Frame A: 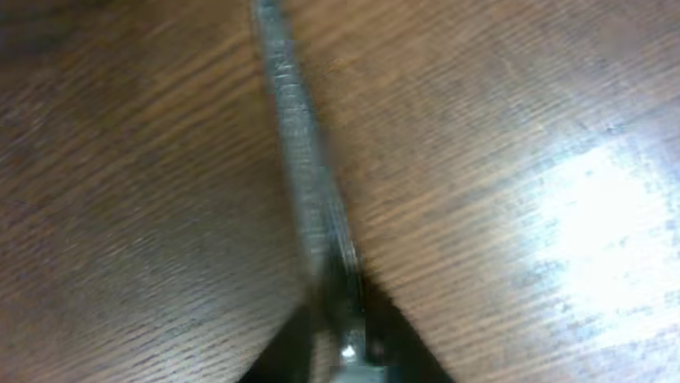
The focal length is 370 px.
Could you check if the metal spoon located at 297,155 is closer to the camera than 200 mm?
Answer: yes
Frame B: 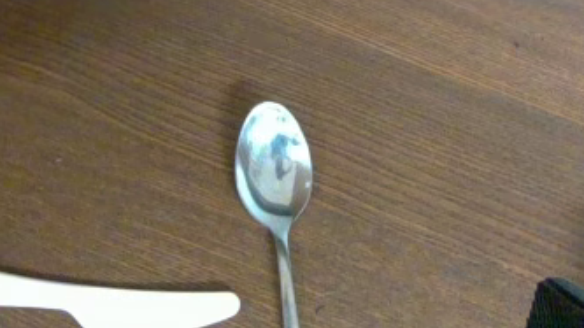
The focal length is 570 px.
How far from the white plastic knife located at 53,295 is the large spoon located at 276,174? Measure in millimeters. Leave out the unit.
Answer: 125
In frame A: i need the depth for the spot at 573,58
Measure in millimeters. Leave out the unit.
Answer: 73
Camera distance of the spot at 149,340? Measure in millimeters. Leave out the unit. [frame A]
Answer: 105
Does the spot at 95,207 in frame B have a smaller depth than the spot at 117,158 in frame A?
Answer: no
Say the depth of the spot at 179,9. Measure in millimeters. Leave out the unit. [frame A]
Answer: 76
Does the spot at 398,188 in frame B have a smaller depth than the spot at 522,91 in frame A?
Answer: no
